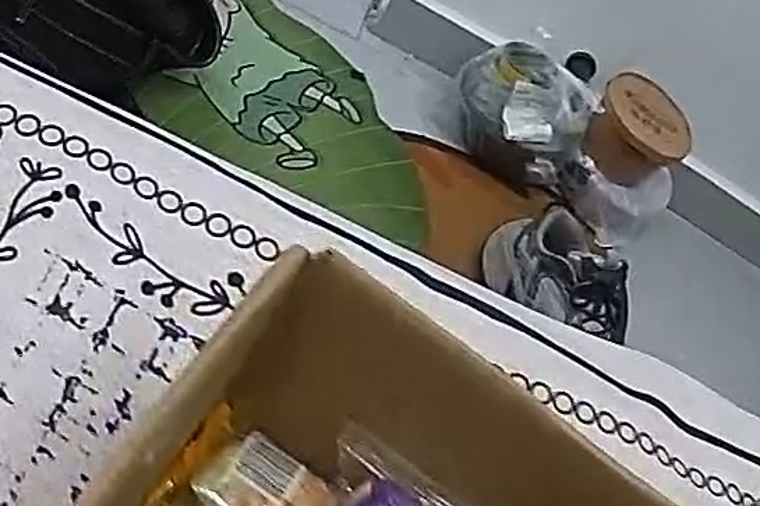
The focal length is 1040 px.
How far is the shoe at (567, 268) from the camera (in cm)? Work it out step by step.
Real span ~ 16.3 cm
Opposite edges: (491, 234), (627, 295)
Span in pixels = sqrt((627 - 491)**2 + (295 - 234)**2) = 149 px
Depth = focal length * real span / span in pixels = 1040 * 16.3 / 149 = 113.8 cm
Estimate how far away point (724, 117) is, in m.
1.321
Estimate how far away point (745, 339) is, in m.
1.344
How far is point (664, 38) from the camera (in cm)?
126.1
